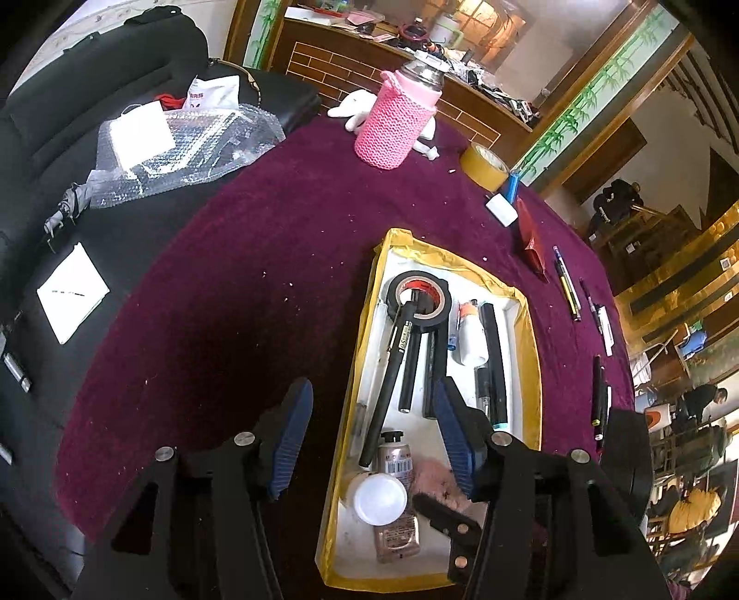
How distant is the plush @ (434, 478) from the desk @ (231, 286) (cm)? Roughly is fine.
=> 22 cm.
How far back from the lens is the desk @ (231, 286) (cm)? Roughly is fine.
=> 22 cm.
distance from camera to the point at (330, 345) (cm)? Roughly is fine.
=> 23 cm.
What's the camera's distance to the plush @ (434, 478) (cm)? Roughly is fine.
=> 19 cm.
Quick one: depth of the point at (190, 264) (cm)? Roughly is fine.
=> 21 cm.
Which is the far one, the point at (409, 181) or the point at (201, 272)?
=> The point at (409, 181).
